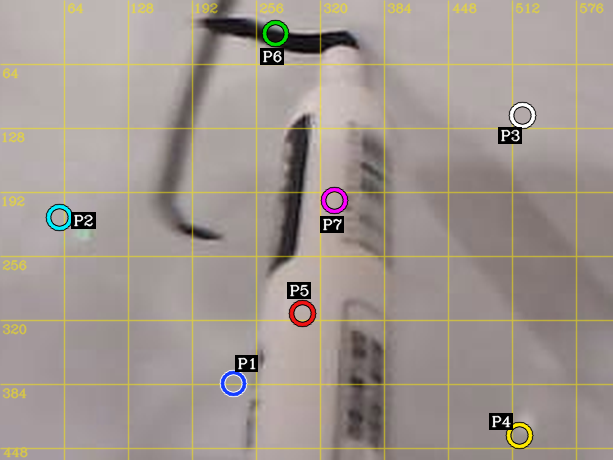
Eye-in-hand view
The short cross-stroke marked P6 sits 16.6 cm from the camera.
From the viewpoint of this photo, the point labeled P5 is 11.6 cm away.
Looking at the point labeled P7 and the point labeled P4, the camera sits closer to the point labeled P7.
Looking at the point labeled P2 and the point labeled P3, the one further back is the point labeled P2.
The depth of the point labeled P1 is 19.9 cm.
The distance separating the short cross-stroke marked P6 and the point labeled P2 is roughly 5.6 cm.
